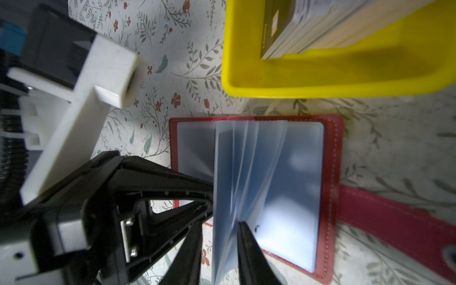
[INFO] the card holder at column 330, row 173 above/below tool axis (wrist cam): 2.4 cm up
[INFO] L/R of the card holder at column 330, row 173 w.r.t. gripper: right
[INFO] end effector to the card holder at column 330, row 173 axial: 2.1 cm
